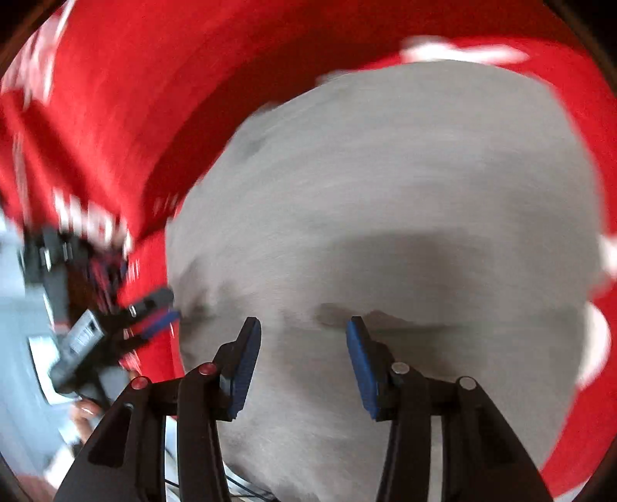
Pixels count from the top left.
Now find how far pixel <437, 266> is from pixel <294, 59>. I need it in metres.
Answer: The actual distance between pixel <294, 59> and pixel <437, 266> is close to 0.21 m.
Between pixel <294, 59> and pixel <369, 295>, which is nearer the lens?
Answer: For pixel <369, 295> versus pixel <294, 59>, closer to the camera is pixel <369, 295>.
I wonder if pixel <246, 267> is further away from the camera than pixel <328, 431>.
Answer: yep
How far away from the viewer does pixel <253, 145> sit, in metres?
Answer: Seen from the camera, pixel <253, 145> lies at a depth of 0.20 m.
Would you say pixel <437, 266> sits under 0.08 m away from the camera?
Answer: nope
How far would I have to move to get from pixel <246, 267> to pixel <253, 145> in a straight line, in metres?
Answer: The 3D distance between pixel <246, 267> and pixel <253, 145> comes to 0.12 m.
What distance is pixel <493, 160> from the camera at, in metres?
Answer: The scene depth at pixel <493, 160> is 0.09 m.
